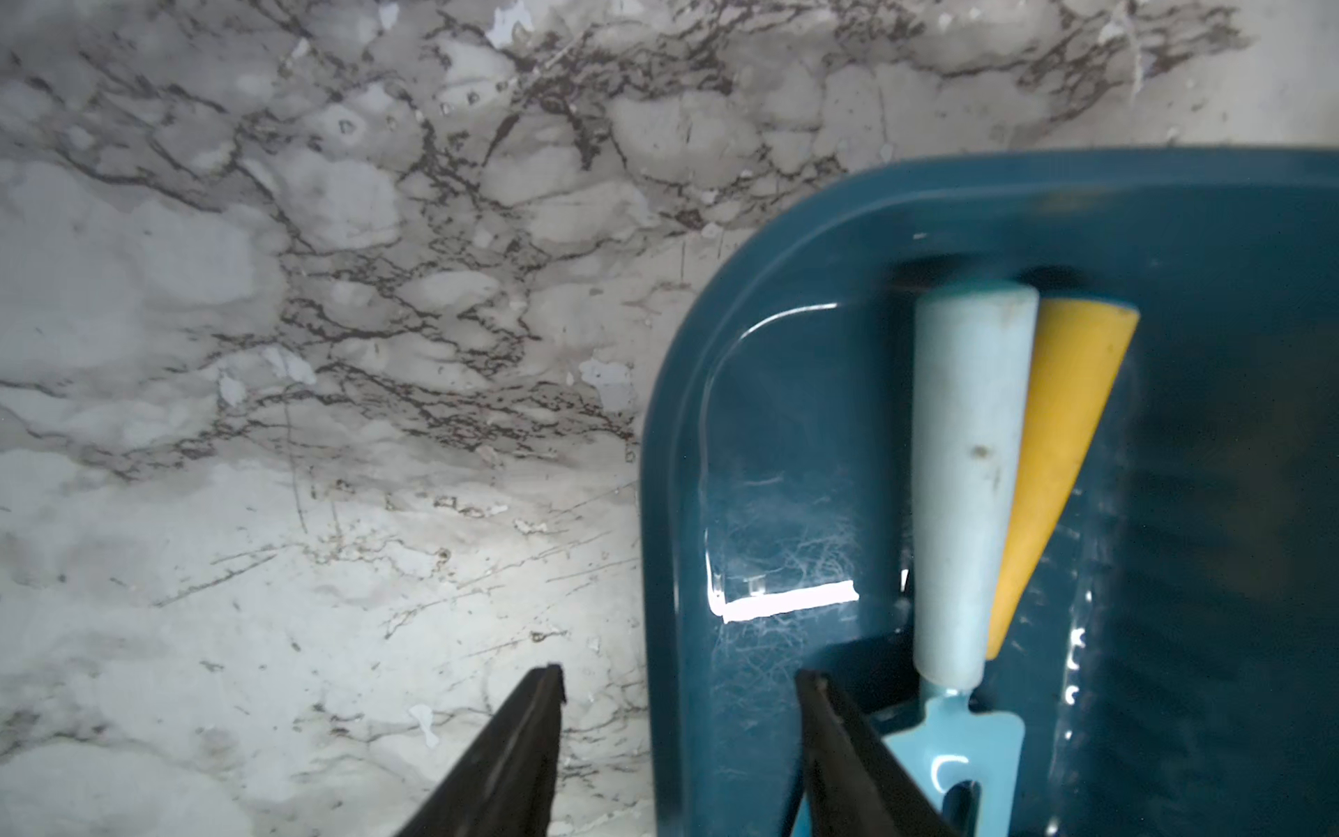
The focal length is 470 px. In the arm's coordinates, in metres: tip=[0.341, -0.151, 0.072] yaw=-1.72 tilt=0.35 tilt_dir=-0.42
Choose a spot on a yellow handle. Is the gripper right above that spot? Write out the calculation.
Yellow handle: at (1085, 329)
Going straight down, the gripper lands at: (659, 569)
Gap right in the image ≈ 0.108 m
Gap up in the image ≈ 0.069 m
Image right, in the arm's axes = (cos(yaw), sin(yaw)) = (cos(-1.72), sin(-1.72)) = (-0.149, -0.989)
Image up, in the arm's axes = (-sin(yaw), cos(yaw)) = (0.989, -0.149)
Move = gap right × image right + gap up × image up = 0.108 × (-0.149, -0.989) + 0.069 × (0.989, -0.149) = (0.052, -0.117) m
New position = tip + move = (0.341, -0.151) + (0.052, -0.117) = (0.393, -0.268) m
Distance to move = √(0.052² + (-0.117)²) = 0.128 m
Lined up (within 0.02 m)? 0.128 ≥ 0.02, so no
